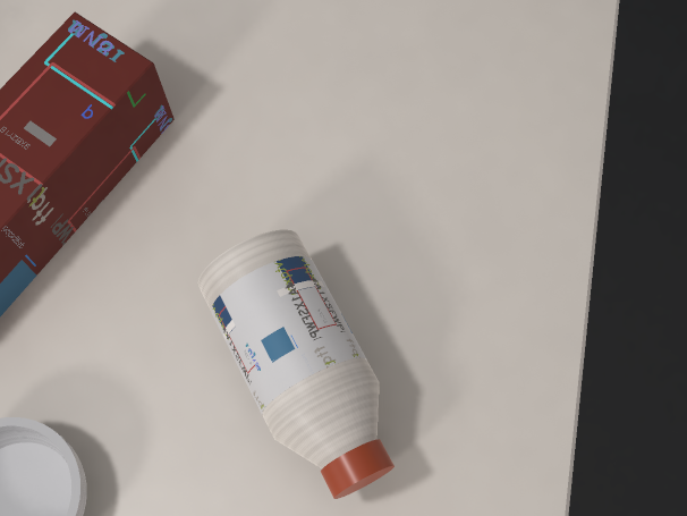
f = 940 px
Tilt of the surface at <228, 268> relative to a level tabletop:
25°
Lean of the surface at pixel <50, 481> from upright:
90°
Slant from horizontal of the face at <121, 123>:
90°
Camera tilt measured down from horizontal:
69°
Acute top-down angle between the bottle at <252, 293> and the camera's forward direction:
26°
